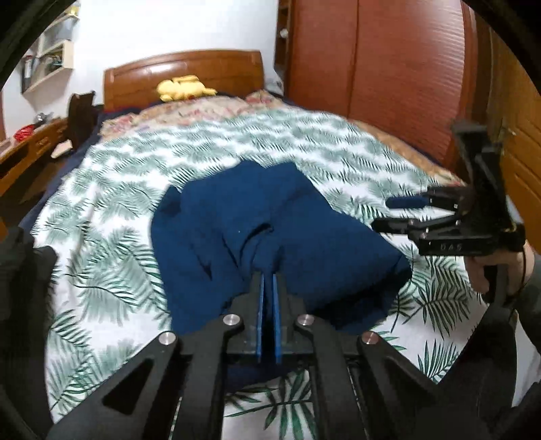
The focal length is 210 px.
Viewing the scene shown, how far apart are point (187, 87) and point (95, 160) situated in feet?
3.347

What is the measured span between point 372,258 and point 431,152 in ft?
2.758

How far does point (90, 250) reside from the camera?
0.805 ft

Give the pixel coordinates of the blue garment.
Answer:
(271, 223)

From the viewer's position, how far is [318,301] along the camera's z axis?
5.68 inches

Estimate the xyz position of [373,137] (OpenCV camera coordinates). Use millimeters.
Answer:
(396, -329, 657)

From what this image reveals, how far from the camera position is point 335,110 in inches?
42.81

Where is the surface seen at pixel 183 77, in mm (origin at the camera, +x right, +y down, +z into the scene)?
(-676, -1188, 1254)

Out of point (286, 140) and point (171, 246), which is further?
point (286, 140)

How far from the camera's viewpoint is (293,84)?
1.371 meters

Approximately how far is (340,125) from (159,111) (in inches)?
44.80

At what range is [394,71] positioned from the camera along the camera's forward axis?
0.626m

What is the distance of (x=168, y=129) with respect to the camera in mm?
798

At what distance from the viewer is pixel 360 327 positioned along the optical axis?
17.1 cm

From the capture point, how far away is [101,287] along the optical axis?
19.8 centimetres

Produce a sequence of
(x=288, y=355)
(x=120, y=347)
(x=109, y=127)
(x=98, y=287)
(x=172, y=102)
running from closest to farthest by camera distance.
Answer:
(x=288, y=355) → (x=120, y=347) → (x=98, y=287) → (x=109, y=127) → (x=172, y=102)

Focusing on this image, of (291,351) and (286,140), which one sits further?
(286,140)

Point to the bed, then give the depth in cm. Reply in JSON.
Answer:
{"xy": [101, 203], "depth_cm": 34.2}

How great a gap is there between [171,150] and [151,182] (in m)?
0.211
